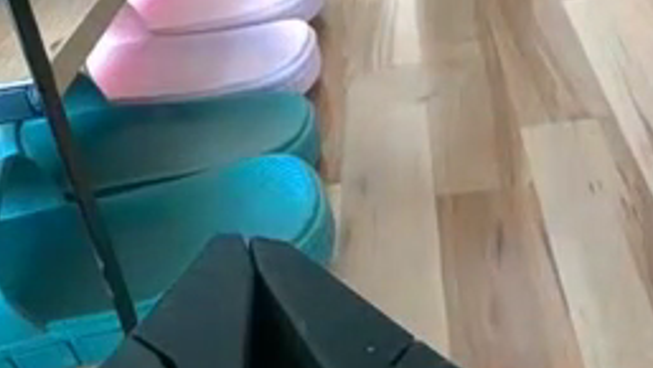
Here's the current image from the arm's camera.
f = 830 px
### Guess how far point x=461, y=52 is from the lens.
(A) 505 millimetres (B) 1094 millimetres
(A) 505 millimetres

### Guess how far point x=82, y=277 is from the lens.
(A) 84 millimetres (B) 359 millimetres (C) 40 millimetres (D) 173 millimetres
(B) 359 millimetres

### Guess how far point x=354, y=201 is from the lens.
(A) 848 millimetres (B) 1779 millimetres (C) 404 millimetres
(C) 404 millimetres

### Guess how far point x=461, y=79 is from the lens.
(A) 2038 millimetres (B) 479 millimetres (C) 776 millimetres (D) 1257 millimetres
(B) 479 millimetres

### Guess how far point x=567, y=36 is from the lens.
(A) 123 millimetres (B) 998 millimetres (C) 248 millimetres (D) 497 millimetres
(D) 497 millimetres

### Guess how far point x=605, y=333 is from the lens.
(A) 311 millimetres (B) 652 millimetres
(A) 311 millimetres

